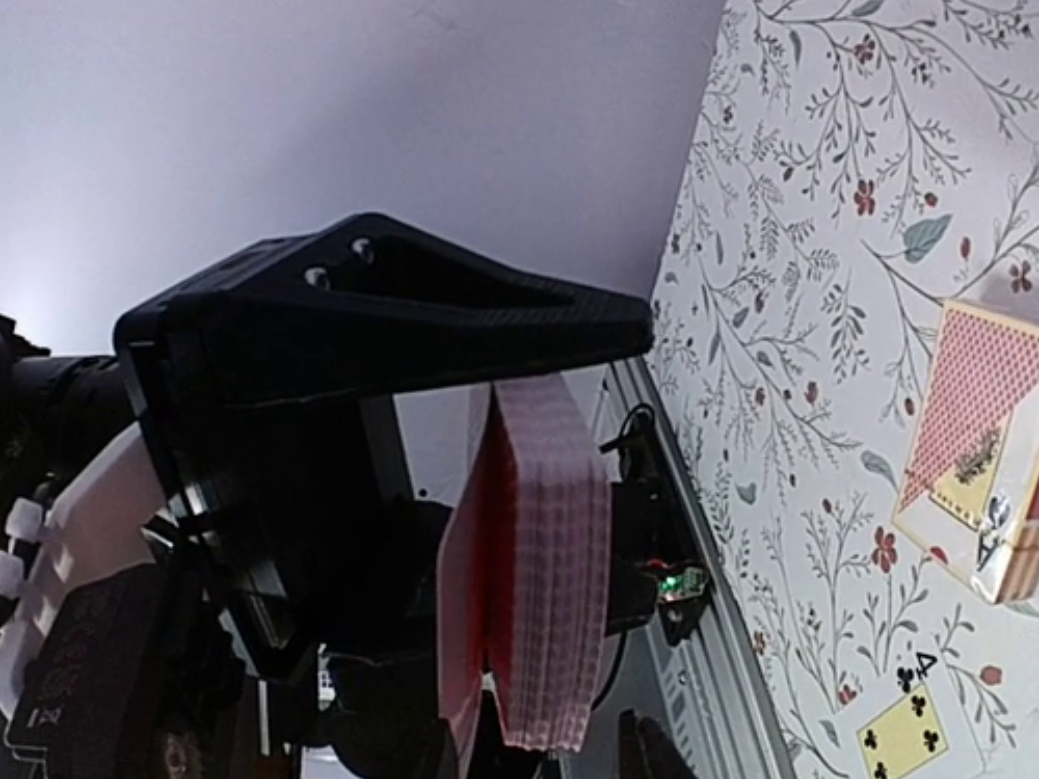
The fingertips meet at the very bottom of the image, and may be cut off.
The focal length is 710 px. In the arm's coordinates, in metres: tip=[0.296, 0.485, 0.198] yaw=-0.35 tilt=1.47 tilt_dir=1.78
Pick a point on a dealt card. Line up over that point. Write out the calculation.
Dealt card: pixel (907, 732)
Where the gripper would land: (530, 749)
Offset right in the picture: about -0.147 m (as if seen from straight overhead; perspective puts the point's pixel right of the landing spot)
Offset up in the picture: about -0.002 m
Picture right, in the arm's axes = (cos(yaw), sin(yaw)) = (cos(-0.35), sin(-0.35)) = (0.939, -0.343)
Picture up, in the arm's axes = (-sin(yaw), cos(yaw)) = (0.343, 0.939)
Move = offset right * picture right + offset up * picture up = -0.147 * (0.939, -0.343) + (-0.002) * (0.343, 0.939) = (-0.139, 0.049) m
Goal = tip + move = (0.296, 0.485) + (-0.139, 0.049) = (0.157, 0.534) m
Distance to move = sqrt((-0.139)^2 + 0.049^2) = 0.147 m
Already lined up (within 0.02 m)? 0.147 >= 0.02, so no
